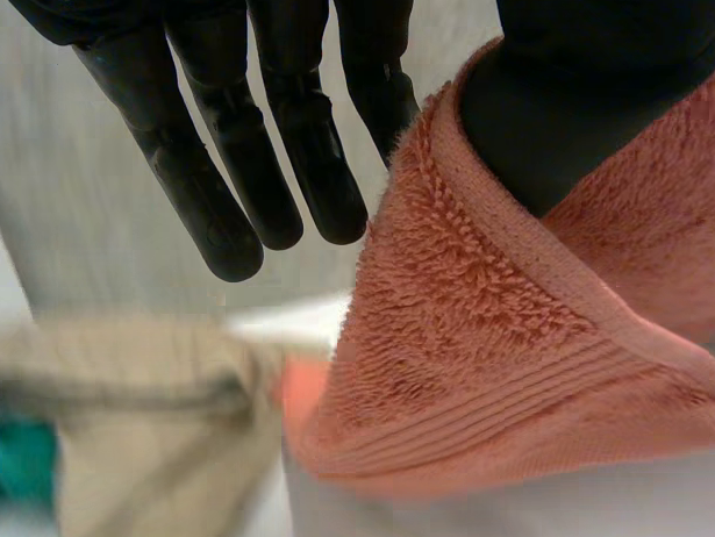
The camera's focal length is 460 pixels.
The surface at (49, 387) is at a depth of 300 millimeters.
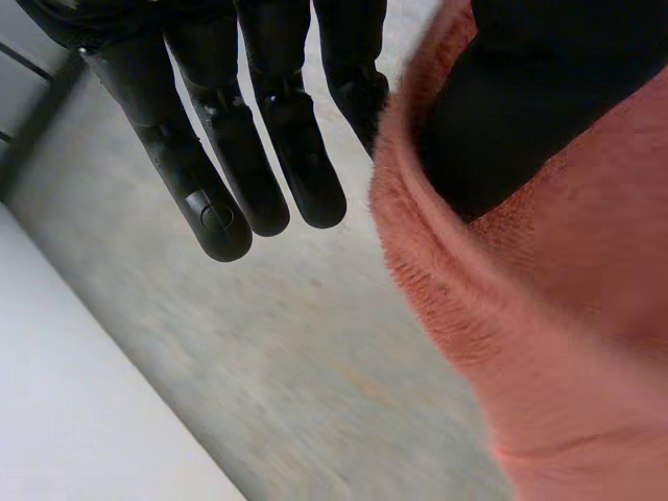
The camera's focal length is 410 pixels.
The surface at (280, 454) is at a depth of 552 millimeters.
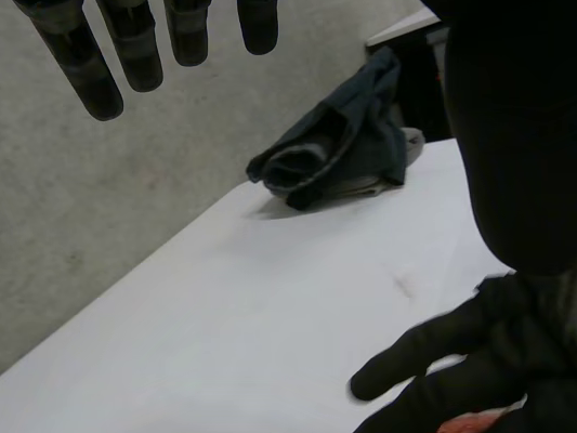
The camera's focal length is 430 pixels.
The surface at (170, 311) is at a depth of 536 millimeters.
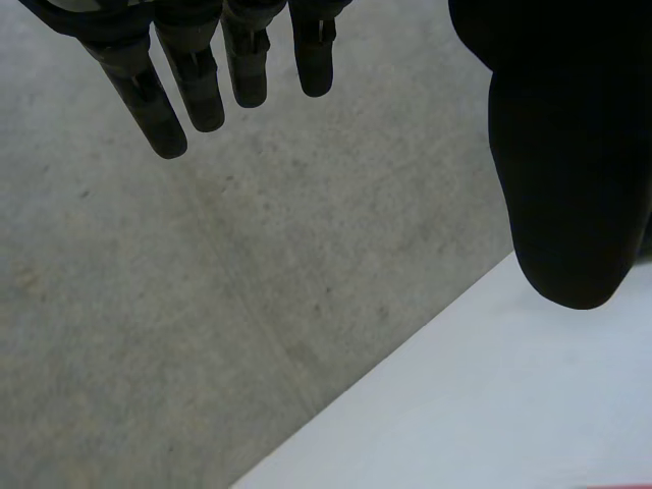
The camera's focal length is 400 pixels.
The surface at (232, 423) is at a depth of 620 millimeters.
